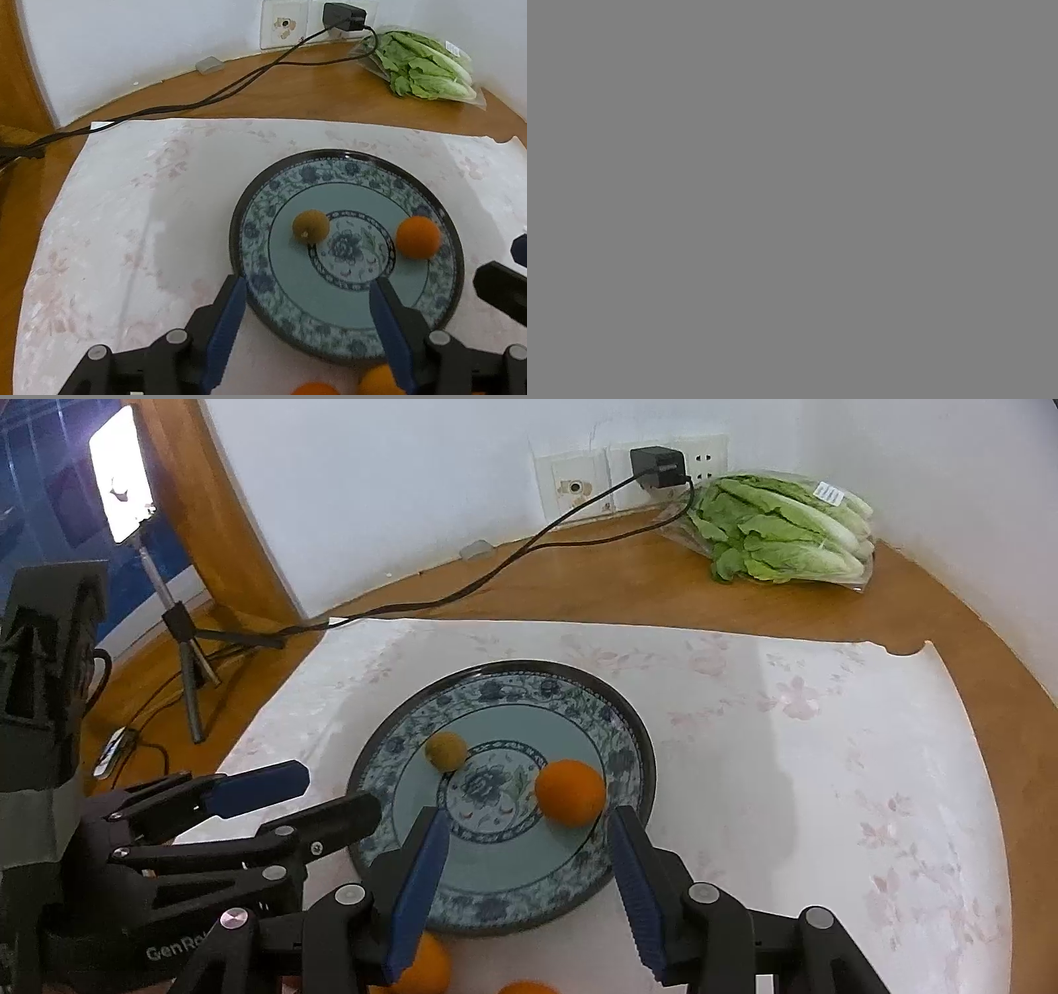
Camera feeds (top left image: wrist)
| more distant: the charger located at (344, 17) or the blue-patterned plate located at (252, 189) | The charger. |
